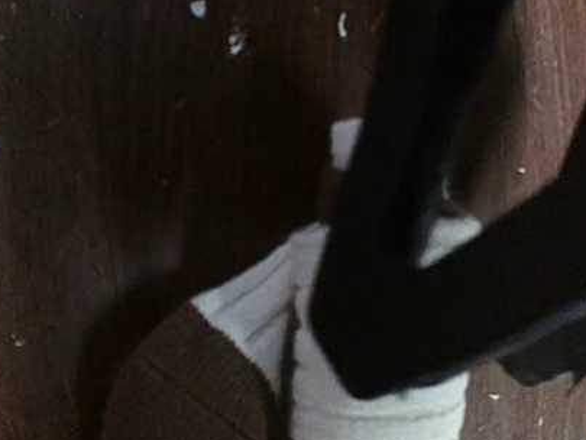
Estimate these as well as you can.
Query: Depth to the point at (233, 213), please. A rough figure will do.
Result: 8 centimeters
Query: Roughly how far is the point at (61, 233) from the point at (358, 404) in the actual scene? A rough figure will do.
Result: 5 centimeters
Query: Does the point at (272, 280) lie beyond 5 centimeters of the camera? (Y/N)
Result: Y
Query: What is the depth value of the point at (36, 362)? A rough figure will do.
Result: 7 centimeters
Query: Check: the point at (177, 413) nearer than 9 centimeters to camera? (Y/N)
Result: Y
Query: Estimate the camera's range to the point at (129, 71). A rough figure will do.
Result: 7 centimeters
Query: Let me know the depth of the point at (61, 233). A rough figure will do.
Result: 7 centimeters
